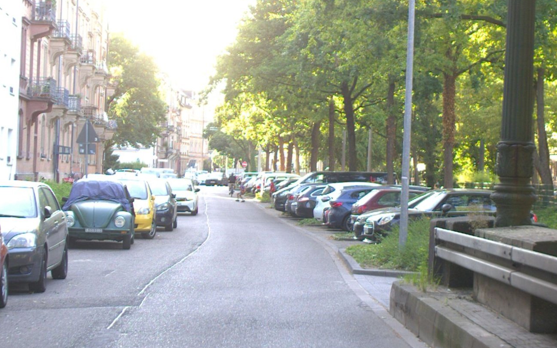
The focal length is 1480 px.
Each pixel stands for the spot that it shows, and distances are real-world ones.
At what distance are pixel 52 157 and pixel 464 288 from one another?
61.1m

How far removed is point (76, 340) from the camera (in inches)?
548

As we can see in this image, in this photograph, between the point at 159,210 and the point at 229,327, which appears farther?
the point at 159,210

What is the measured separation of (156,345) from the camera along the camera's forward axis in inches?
533

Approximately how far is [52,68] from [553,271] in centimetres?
6579

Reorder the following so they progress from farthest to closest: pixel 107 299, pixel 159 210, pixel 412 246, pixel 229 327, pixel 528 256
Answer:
pixel 159 210
pixel 412 246
pixel 107 299
pixel 229 327
pixel 528 256

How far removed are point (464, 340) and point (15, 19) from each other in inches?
1933

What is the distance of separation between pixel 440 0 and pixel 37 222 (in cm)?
1120

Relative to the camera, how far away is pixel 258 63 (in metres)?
63.7

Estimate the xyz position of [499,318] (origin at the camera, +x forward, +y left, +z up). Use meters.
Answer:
(12.60, -1.87, -1.22)

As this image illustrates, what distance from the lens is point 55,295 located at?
1930 centimetres

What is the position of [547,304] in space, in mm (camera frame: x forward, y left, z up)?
(10554, -1905, -920)

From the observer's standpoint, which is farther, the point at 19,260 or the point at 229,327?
the point at 19,260

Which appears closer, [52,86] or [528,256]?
[528,256]

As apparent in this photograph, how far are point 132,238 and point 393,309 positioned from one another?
1385 centimetres

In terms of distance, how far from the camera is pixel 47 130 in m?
74.4

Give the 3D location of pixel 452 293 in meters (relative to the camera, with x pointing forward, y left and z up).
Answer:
(15.25, -1.78, -1.22)

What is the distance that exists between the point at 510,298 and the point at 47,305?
23.1ft

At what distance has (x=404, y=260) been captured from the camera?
25.1 m

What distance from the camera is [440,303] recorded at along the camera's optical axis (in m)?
14.4

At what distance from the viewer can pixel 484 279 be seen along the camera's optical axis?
15378 mm

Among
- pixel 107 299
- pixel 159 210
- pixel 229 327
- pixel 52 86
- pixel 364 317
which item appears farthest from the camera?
pixel 52 86

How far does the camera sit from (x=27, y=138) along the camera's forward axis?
64387mm
